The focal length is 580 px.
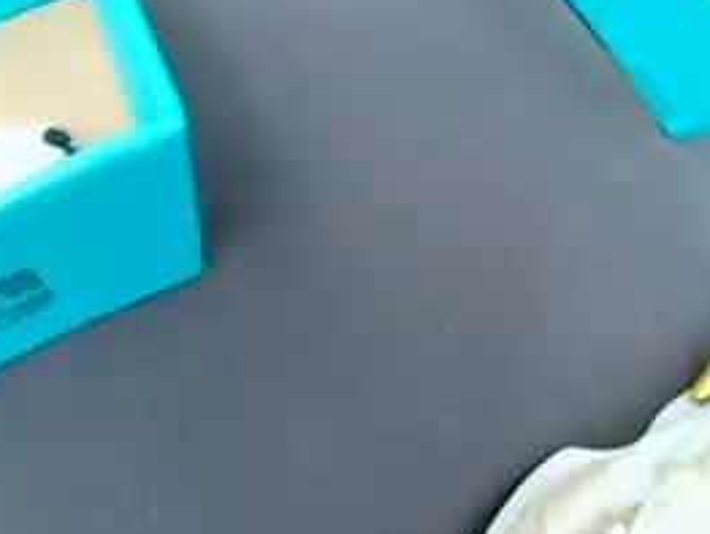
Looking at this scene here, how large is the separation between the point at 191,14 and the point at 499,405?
1.201ft

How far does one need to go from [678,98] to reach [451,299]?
296 millimetres

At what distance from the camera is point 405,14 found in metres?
0.45

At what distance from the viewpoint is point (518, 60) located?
0.45m

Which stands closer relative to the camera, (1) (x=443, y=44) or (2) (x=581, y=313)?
(2) (x=581, y=313)

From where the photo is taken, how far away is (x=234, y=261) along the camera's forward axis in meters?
0.34

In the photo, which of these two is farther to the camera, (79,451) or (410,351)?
(410,351)

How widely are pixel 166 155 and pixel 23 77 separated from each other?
244 mm

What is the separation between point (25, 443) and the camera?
0.27 m

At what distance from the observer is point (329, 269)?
345 millimetres

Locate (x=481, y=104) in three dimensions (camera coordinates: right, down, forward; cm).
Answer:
(9.3, -12.8, 42.2)

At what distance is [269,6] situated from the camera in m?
0.43

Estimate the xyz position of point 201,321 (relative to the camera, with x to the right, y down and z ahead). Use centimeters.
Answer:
(-8.7, 2.8, 31.8)

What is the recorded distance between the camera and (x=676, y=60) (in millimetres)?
421

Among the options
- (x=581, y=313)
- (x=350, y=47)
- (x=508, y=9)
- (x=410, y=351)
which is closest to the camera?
(x=410, y=351)

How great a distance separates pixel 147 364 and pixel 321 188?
152 millimetres

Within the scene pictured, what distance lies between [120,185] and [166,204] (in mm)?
33

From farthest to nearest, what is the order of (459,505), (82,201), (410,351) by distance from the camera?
1. (410,351)
2. (459,505)
3. (82,201)

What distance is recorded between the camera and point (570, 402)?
1.122ft

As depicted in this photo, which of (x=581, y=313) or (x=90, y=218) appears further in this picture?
(x=581, y=313)

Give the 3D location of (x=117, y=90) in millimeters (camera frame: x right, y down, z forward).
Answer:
(-159, -130, 361)

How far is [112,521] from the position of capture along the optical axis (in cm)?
26.6

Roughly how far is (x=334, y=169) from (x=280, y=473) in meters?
0.19
